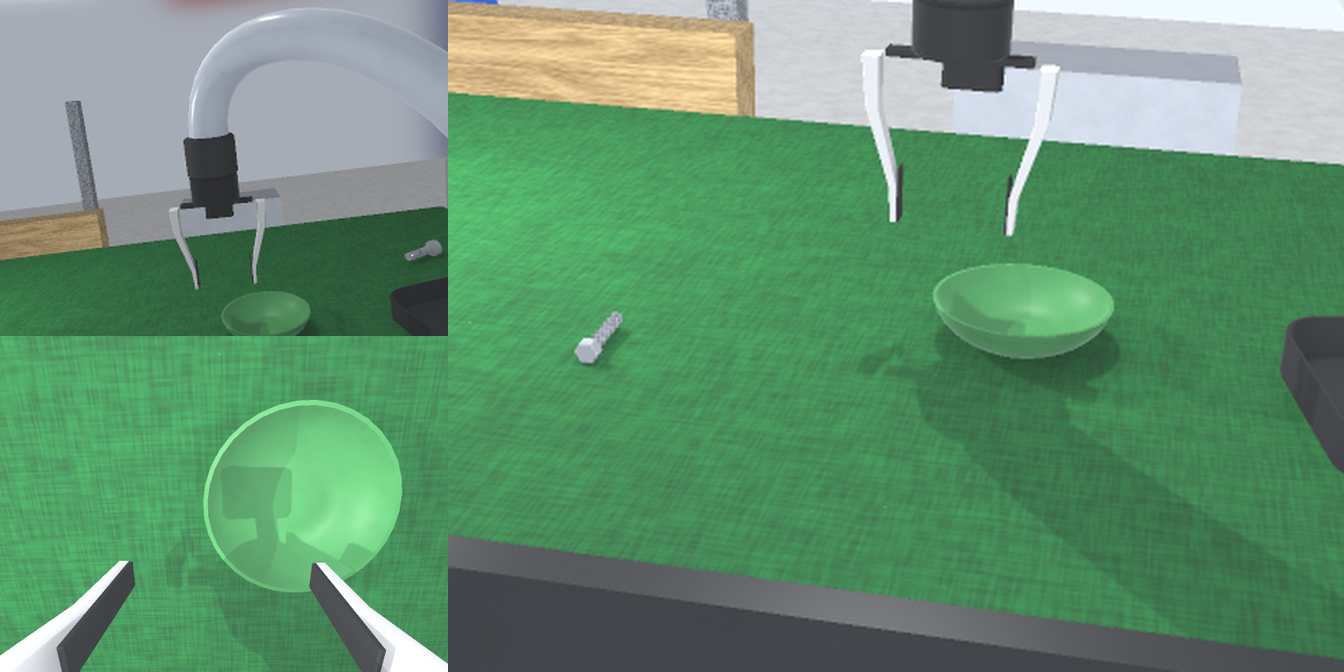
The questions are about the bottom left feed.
Question: Can you tell me how I should move the hand, sideways, vertically and forward or back, to get to the bowl? (in inches)
Answer: right: 2.6; up: 0.7; forward: 3.5

